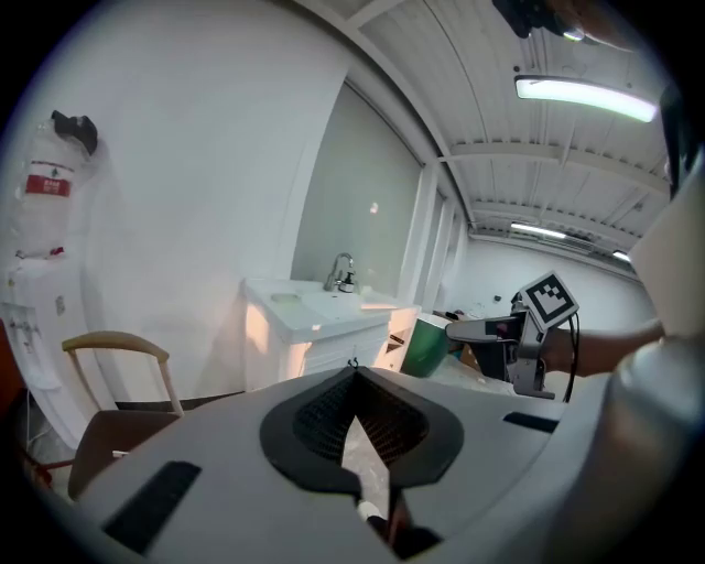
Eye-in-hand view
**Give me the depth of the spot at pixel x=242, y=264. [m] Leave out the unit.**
0.72

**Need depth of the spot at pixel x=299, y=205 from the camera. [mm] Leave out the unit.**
859

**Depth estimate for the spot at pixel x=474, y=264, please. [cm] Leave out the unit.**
453

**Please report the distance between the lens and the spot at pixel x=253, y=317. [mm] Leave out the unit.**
632

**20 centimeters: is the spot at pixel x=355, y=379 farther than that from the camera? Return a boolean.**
false

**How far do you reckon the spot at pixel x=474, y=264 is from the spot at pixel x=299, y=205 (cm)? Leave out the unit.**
550

